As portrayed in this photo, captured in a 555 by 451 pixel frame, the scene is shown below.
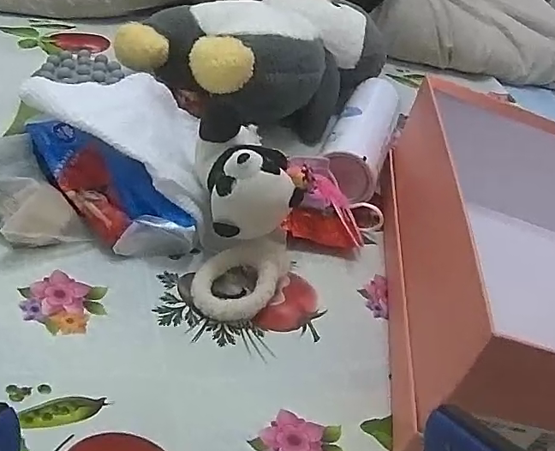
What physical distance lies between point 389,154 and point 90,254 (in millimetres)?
315

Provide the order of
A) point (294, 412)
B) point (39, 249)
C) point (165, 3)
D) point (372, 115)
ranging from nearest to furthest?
point (294, 412), point (39, 249), point (372, 115), point (165, 3)

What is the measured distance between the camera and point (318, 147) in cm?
65.8

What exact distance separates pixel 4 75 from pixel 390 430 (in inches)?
19.25

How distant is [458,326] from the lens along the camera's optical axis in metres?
0.35

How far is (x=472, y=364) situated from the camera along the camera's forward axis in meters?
0.32

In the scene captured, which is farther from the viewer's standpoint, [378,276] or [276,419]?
[378,276]

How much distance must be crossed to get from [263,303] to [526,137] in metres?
0.34

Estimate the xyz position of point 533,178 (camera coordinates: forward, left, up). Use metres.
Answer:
(0.630, -0.266, 0.051)

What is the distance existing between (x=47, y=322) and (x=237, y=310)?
127 mm

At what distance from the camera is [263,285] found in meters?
0.45

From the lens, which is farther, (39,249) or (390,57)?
(390,57)

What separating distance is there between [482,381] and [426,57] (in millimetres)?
680

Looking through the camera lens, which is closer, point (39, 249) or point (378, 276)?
point (39, 249)

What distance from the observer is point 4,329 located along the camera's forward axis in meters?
0.37

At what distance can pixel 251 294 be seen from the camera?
0.47 m

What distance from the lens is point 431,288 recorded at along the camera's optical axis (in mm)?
414

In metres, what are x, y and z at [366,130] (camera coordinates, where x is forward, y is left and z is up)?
(0.596, -0.084, 0.089)

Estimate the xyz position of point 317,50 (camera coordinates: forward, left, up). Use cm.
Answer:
(61.1, -4.0, 17.1)

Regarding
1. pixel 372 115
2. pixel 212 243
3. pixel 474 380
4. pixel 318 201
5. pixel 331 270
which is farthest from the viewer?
pixel 372 115

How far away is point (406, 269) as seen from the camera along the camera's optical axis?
18.83 inches

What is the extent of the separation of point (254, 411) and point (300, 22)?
0.41m

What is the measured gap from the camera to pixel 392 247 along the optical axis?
1.720ft
